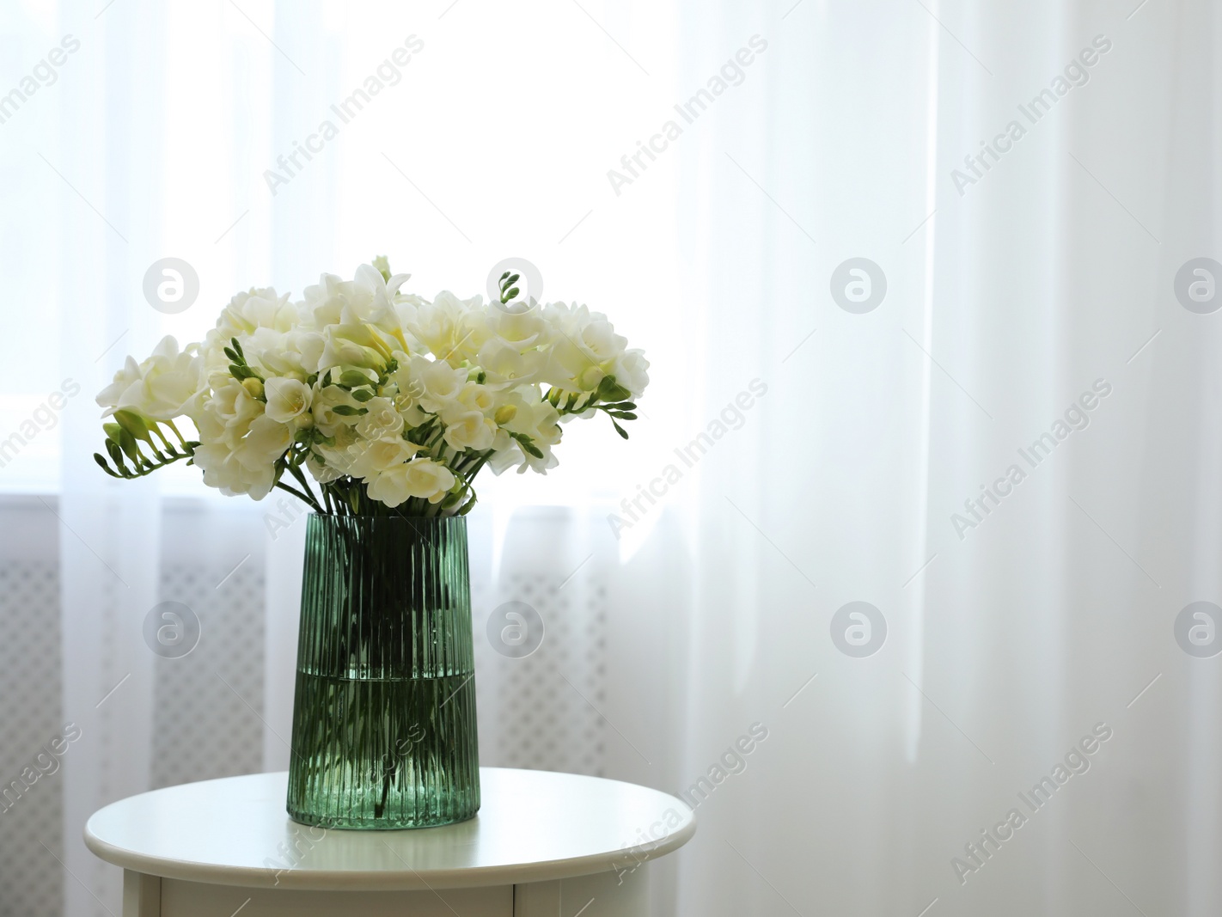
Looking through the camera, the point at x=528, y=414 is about 109.1 centimeters away.
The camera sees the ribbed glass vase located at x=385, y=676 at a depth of 110.5 centimeters.
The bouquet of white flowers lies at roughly 105.1 centimeters from the camera.
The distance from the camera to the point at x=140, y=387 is 106.7 centimeters.
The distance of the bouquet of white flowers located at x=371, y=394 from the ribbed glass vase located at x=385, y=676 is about 19.7 centimeters.
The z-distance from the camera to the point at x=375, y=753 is 110.7 centimeters.
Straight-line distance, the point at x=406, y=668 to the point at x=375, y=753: 6.1 centimeters.
